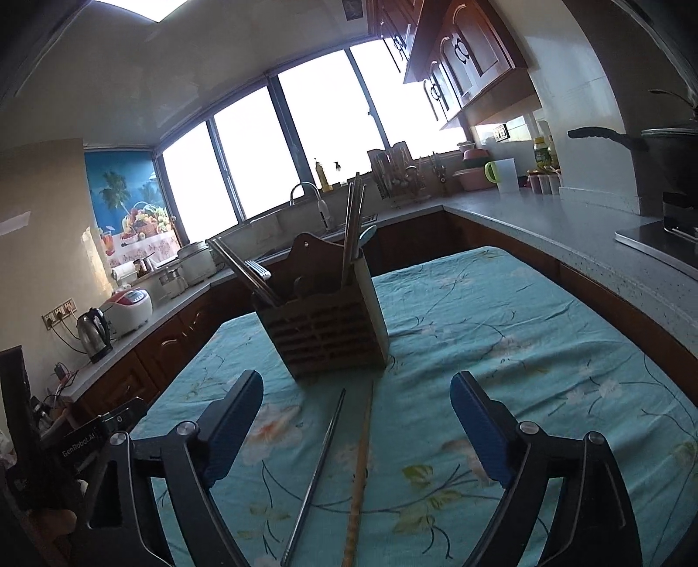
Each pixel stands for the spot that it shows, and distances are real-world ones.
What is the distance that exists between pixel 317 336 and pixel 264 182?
6.593 ft

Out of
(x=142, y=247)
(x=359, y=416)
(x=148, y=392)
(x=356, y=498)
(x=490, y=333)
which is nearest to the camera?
(x=356, y=498)

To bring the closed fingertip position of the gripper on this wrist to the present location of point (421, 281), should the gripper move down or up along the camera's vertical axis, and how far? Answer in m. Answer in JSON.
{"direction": "up", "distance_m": 0.072}

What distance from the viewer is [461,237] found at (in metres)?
1.05

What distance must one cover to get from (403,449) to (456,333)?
0.598 feet

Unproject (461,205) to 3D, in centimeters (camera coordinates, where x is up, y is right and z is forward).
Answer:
(38.5, 43.8, 99.7)

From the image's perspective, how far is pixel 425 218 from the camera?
1243mm

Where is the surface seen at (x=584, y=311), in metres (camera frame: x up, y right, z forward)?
(-0.016, 0.307, 0.261)

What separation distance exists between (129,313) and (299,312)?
1.22 metres

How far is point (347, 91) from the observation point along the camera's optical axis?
63.36 inches

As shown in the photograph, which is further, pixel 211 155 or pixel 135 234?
pixel 211 155

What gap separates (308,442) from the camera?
9.91 inches

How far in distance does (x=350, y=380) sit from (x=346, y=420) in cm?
6.7

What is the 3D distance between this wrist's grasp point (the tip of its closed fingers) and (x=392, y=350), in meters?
0.24

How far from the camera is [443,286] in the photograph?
1.596ft

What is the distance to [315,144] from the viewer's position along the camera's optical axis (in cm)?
179.3

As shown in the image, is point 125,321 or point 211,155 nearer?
point 125,321

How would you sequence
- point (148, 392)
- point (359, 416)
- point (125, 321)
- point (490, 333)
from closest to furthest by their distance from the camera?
point (359, 416)
point (490, 333)
point (148, 392)
point (125, 321)

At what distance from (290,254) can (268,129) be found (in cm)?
200.9

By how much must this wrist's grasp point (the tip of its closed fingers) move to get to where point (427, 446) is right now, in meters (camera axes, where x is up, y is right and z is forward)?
(-0.092, 0.062, 0.074)

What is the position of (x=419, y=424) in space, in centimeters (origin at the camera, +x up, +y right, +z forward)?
(-11.8, 6.1, 23.0)

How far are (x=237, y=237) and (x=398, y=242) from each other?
130.6 centimetres

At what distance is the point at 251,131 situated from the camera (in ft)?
5.85

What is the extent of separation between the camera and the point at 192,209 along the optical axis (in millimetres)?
2050

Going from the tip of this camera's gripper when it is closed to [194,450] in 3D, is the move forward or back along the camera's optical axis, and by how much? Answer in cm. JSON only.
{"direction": "back", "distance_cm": 6.8}

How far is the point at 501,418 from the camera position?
72 millimetres

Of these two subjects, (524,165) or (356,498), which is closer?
(356,498)
